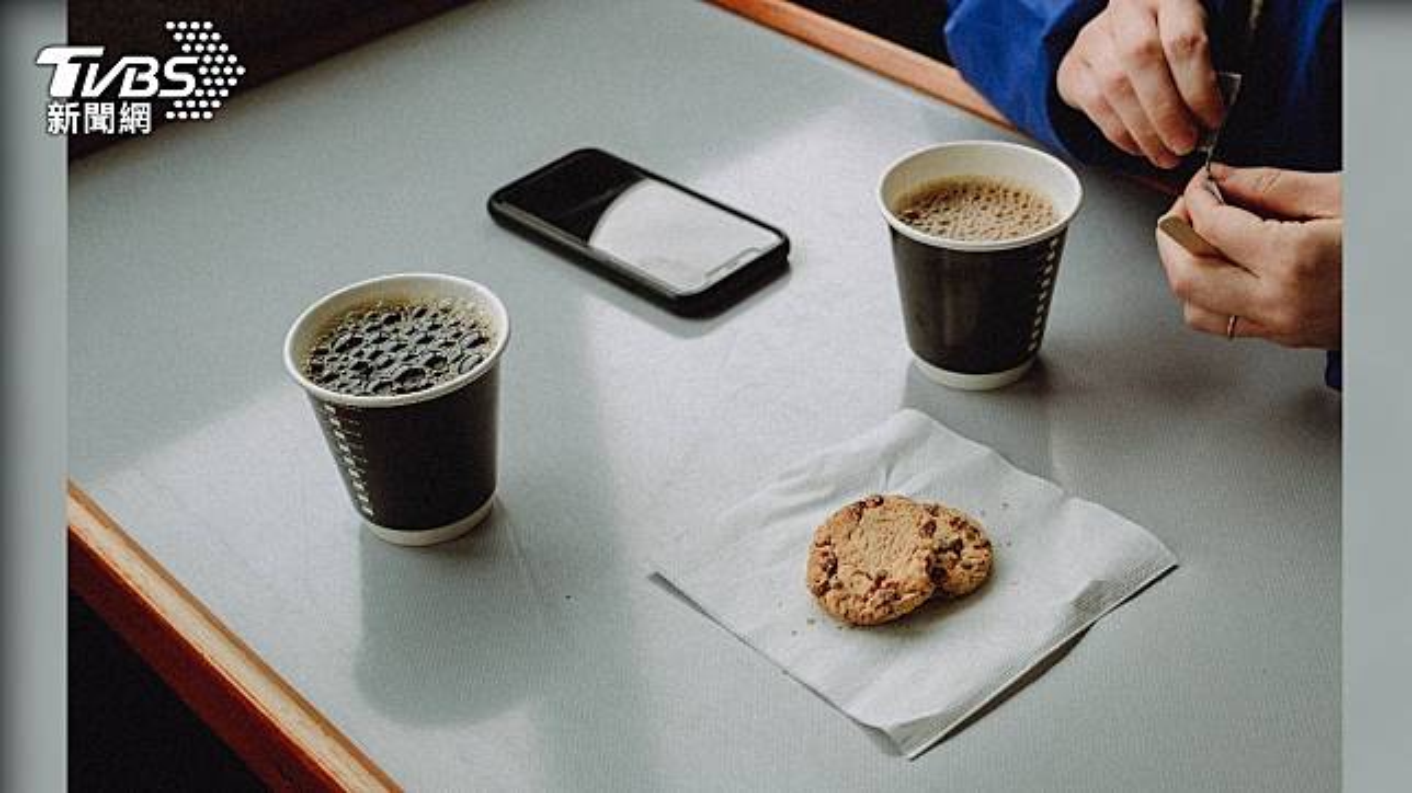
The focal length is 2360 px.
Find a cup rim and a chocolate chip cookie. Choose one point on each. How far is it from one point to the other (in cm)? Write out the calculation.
Cup rim: at (411, 397), depth ≈ 80.0 cm
Chocolate chip cookie: at (875, 559), depth ≈ 81.4 cm
Gap across the image ≈ 16.8 cm
Depth gap = 81.4 - 80.0 = 1.4 cm
Straight-line distance = √(gap across the image² + depth gap²) = √(16.8² + 1.4²) = 16.9 cm
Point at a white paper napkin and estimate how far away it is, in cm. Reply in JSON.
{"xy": [937, 638], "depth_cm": 79.6}
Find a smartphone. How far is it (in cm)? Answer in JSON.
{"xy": [643, 231], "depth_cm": 99.2}
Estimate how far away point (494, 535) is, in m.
0.856
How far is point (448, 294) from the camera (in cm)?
86.4
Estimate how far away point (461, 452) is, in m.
0.831
